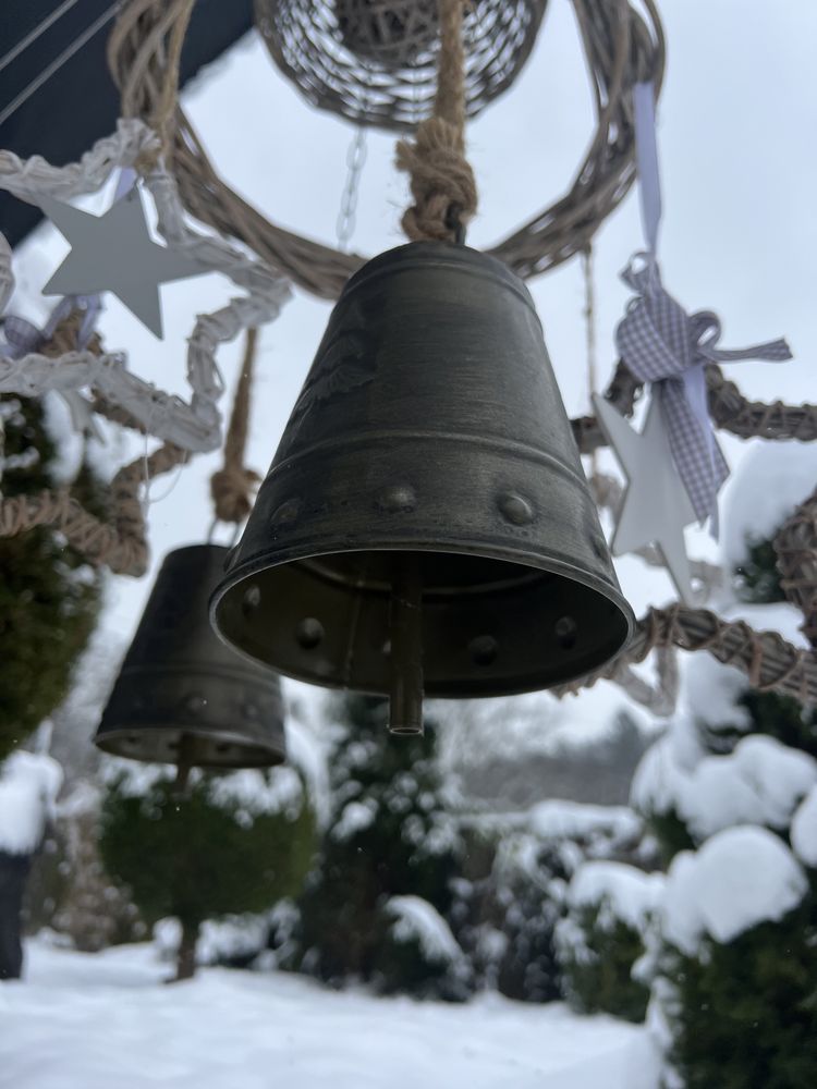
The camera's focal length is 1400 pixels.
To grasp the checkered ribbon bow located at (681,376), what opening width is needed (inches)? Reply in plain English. About 2.7 inches, judging by the image.
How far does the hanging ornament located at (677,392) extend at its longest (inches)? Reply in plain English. Looks like 9.2 inches.
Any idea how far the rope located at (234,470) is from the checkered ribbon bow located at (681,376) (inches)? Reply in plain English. Around 9.3 inches.
